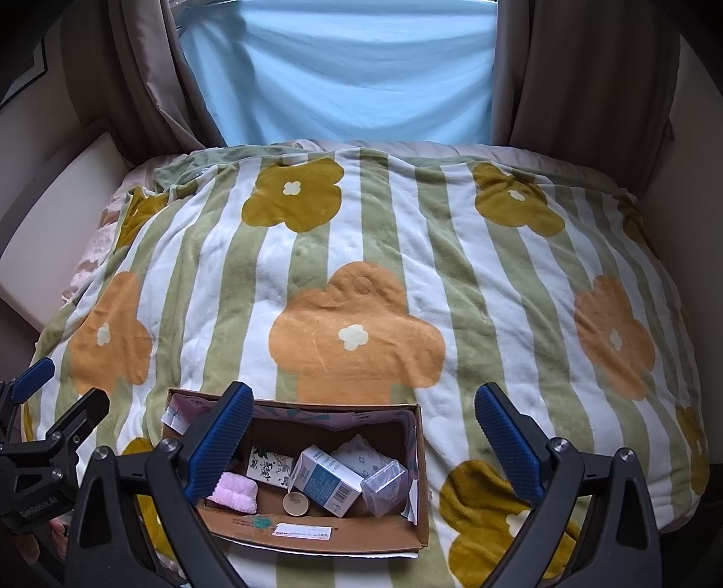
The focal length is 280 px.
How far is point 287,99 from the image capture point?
77.9cm

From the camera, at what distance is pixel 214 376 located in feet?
1.31

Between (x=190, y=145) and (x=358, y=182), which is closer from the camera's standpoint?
(x=358, y=182)

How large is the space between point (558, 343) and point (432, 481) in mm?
304

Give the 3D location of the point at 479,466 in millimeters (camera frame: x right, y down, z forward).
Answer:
(156, 208, 300)

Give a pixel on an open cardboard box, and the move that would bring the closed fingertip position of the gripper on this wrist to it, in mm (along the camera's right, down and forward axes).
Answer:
[316, 536], offset (-51, 217, 99)

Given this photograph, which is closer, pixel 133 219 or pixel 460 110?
pixel 133 219

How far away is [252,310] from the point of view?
480 mm

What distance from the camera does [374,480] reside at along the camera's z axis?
26.1 centimetres

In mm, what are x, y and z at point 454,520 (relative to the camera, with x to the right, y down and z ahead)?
(125, 284, 276)

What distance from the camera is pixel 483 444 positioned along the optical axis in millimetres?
314

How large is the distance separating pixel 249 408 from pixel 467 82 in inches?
43.24

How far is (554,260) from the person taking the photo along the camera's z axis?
471 millimetres

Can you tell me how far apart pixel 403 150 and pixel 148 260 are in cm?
75.2

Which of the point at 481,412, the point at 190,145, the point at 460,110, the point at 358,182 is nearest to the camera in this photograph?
the point at 481,412

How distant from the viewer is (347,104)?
2.646 feet

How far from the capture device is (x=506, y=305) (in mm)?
428

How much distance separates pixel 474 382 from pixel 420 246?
11.01 inches
